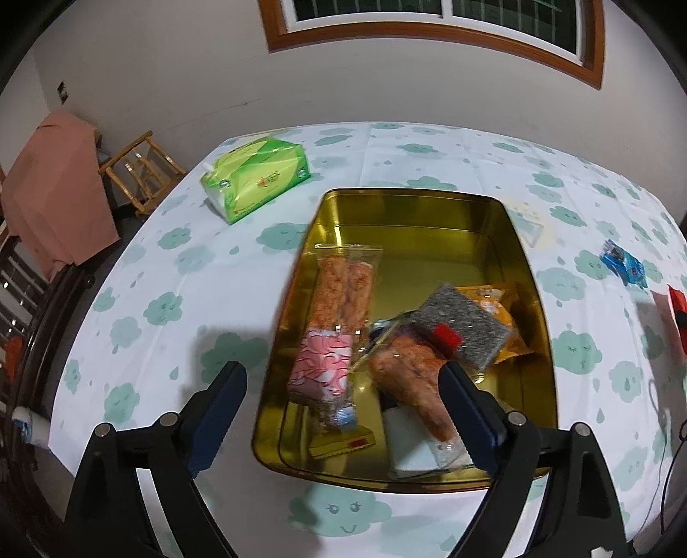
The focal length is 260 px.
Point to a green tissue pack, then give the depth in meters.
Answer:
(257, 175), 0.298 meters

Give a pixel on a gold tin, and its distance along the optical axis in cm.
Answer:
(527, 275), 16.4 cm

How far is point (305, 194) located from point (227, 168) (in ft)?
0.359

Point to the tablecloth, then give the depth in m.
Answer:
(180,274), 0.275 m

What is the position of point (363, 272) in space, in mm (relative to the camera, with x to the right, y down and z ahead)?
(17, -16, 214)

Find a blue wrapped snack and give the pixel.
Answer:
(625, 264)

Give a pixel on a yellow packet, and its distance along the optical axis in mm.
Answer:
[500,306], 172 mm

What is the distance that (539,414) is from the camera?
0.399 ft

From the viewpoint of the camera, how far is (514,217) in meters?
0.265

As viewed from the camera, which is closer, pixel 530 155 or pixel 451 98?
pixel 530 155

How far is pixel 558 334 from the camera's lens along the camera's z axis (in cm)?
17.6

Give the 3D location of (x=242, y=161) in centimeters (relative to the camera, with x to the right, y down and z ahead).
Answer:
(-12.7, -16.7, 29.2)

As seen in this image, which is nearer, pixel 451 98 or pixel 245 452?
pixel 245 452

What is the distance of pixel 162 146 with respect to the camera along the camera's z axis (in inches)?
46.03

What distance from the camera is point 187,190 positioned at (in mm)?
407

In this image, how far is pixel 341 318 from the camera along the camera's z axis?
19.1 centimetres

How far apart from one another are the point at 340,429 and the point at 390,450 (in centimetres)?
3.4

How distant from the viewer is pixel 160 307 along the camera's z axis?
249mm

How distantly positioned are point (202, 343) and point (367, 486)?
0.186 m

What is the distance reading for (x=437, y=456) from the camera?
0.126 metres

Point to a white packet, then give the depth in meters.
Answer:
[415,445], 0.134 meters

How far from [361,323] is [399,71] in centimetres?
112.1

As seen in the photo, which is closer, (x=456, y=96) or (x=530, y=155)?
(x=530, y=155)
